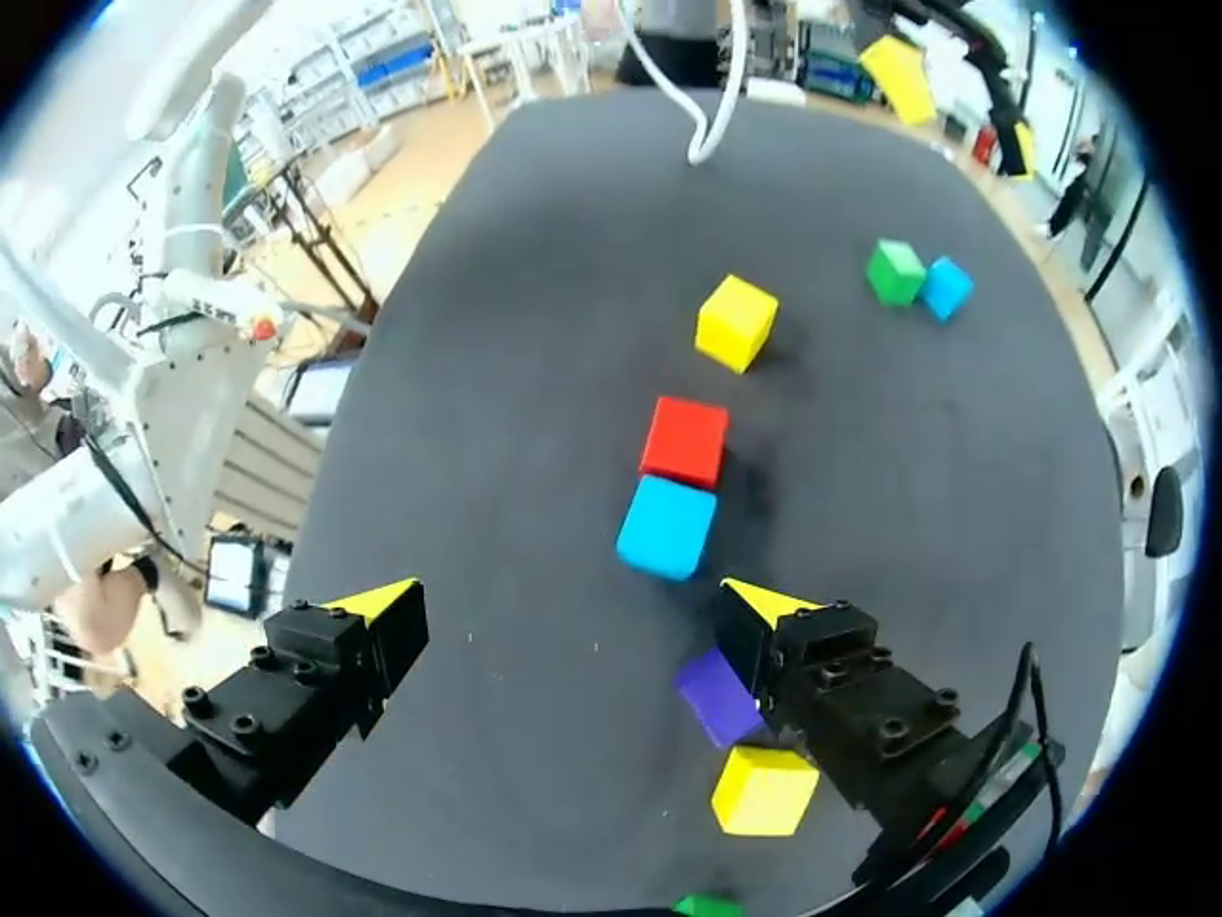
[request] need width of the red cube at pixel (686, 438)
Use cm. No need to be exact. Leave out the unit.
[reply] 3
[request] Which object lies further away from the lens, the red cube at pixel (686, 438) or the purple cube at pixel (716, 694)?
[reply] red cube
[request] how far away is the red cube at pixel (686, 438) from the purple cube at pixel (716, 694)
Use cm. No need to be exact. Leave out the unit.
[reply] 10
